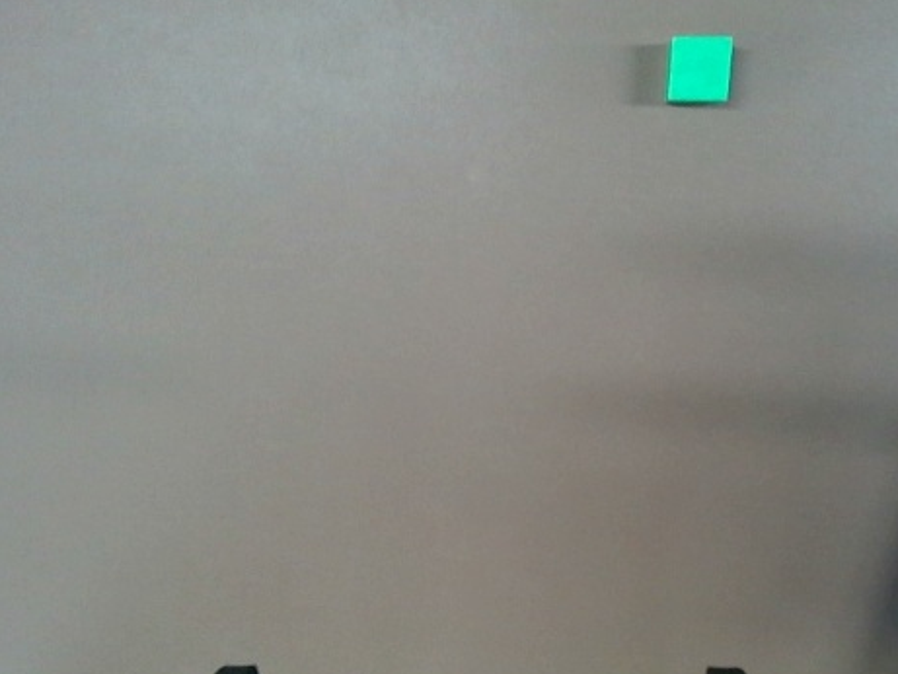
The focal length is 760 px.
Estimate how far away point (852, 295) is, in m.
0.522
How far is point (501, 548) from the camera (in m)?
0.608
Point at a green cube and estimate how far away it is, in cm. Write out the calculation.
Pixel: (702, 61)
Edge pixels: (669, 69), (731, 69)
Span in the image = 731 - 669 = 62 px
Actual span ≈ 3.7 cm
Depth = focal length × actual span / span in the image = 760 × 3.7 / 62 = 45.4 cm
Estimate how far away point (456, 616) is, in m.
0.633
